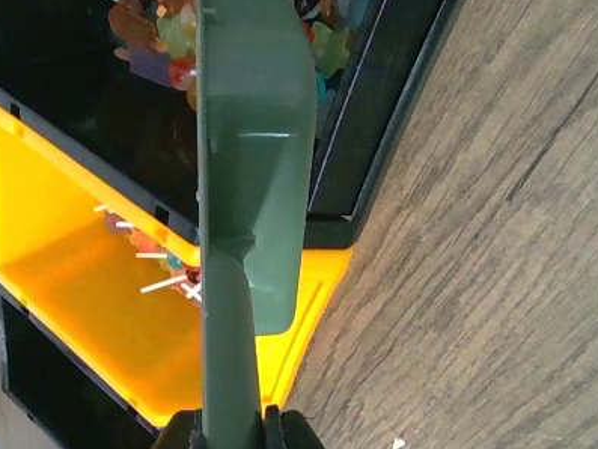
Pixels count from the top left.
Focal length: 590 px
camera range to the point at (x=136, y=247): 35cm
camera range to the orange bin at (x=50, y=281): 33cm
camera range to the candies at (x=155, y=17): 26cm
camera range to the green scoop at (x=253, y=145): 11cm
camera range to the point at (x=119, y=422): 43cm
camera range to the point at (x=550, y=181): 22cm
